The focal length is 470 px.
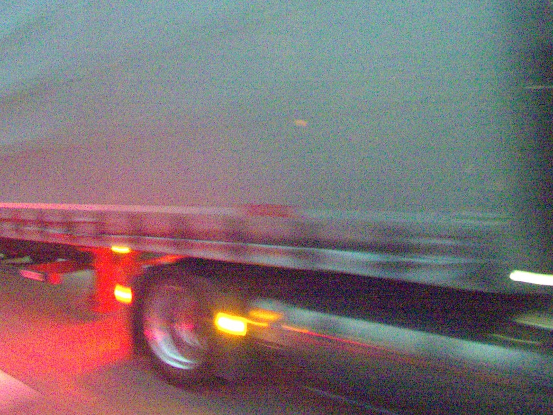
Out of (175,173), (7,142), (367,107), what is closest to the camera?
(367,107)

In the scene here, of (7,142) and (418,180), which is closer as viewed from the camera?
(418,180)

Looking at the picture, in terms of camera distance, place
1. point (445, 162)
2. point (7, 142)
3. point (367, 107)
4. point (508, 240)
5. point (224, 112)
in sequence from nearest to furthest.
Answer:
point (508, 240), point (445, 162), point (367, 107), point (224, 112), point (7, 142)

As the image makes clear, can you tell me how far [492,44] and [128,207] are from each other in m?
2.60

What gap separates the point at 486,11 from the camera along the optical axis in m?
2.05

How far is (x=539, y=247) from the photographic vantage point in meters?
2.00

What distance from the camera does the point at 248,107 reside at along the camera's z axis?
281cm

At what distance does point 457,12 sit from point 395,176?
78 cm

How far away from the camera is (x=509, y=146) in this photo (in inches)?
80.8

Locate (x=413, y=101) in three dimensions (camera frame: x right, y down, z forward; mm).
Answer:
(660, -499, 2280)

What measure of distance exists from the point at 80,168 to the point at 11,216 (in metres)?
1.45

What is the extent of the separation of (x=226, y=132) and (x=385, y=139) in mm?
1143

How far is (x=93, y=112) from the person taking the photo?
3920mm

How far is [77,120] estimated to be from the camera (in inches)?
161

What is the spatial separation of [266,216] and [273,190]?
6.0 inches

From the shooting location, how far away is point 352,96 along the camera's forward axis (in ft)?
8.24

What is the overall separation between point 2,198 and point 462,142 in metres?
4.96

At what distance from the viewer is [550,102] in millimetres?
1938

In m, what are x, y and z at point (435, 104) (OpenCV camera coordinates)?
(0.75, -0.47, 2.24)

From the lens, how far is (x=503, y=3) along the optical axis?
6.65ft

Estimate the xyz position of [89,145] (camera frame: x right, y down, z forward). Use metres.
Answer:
(-1.62, -0.52, 4.01)

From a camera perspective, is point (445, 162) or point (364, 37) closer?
point (445, 162)
